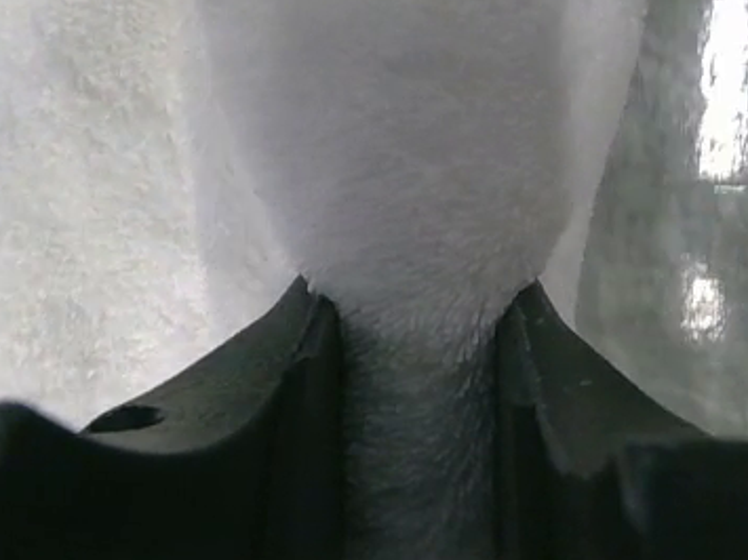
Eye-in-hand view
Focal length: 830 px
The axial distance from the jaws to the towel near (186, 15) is 29 mm.
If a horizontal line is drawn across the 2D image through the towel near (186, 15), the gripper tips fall below it.
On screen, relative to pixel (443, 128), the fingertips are lower.
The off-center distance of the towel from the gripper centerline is 43 mm to the left.
